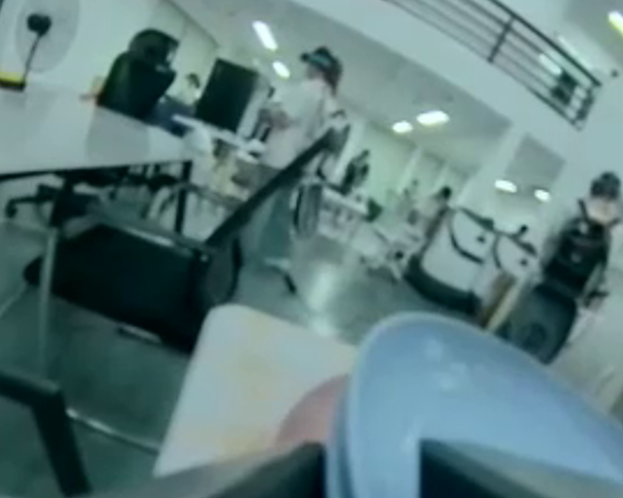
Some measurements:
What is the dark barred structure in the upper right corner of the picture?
a railing
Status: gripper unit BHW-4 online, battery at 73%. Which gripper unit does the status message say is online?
The gripper unit online is BHW-4.
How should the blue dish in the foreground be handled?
Hold it gently by the rim
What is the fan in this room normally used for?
It is used to move air and keep people cool.
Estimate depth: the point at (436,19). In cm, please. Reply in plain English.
The depth is 362 centimeters.
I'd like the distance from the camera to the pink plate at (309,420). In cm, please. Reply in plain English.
Estimated at 18 centimeters.
